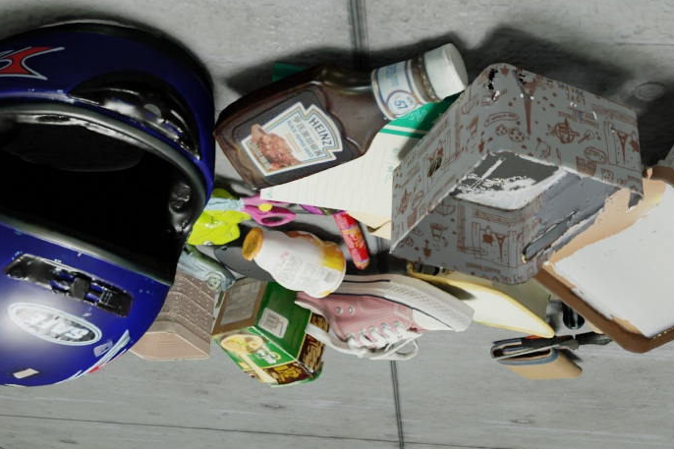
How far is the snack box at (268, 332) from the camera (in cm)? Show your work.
Endpoints: (216, 343), (322, 343)
Physical size ≈ 12.8 cm
Apparent size = 322 − 216 = 106 px
Focal length ≈ 900 px
Distance from the camera = focal length × physical size ÷ apparent size = 900 × 12.8 ÷ 106 = 108.7 cm
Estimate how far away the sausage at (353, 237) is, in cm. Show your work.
Endpoints: (339, 211), (365, 269)
Physical size ≈ 6.6 cm
Apparent size = √((365 − 339)² + (269 − 211)²) = 64 px
Distance from the camera = focal length × physical size ÷ apparent size = 900 × 6.6 ÷ 64 = 92.8 cm
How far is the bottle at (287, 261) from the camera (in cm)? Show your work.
Endpoints: (243, 241), (344, 277)
Physical size ≈ 11.3 cm
Apparent size = √((344 − 243)² + (277 − 241)²) = 107 px
Distance from the camera = focal length × physical size ÷ apparent size = 900 × 11.3 ÷ 107 = 95.0 cm
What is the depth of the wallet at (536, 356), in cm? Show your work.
Endpoints: (492, 358), (579, 358)
Physical size ≈ 11.9 cm
Apparent size = 579 − 492 = 87 px
Distance from the camera = focal length × physical size ÷ apparent size = 900 × 11.9 ÷ 87 = 123.1 cm
